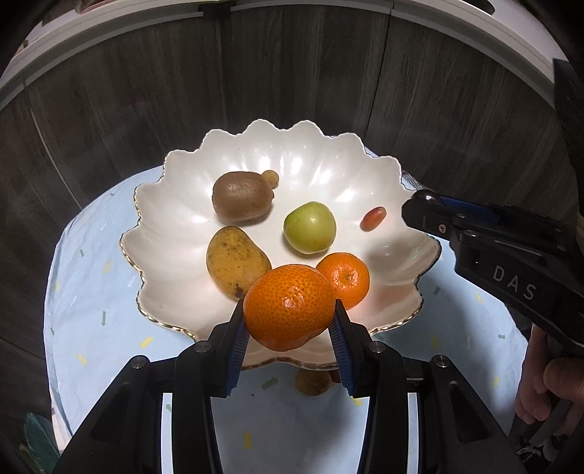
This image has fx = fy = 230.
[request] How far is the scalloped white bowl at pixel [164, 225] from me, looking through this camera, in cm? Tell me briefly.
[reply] Approximately 19.7 cm.
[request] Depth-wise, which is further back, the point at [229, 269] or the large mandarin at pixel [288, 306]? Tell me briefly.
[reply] The point at [229, 269] is the more distant one.
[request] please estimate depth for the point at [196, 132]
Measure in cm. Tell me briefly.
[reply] Estimated at 47.7 cm.
